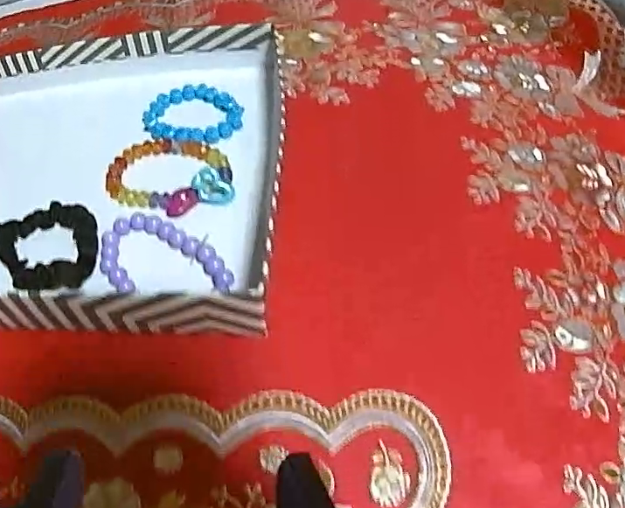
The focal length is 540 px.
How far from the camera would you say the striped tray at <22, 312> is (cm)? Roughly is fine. Around 22 cm
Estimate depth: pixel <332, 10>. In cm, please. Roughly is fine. Around 43 cm
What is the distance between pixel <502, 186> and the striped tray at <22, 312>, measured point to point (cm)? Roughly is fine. Around 27 cm
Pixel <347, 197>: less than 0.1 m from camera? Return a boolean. False
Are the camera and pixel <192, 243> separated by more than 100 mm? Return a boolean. True
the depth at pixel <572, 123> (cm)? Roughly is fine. Around 35 cm
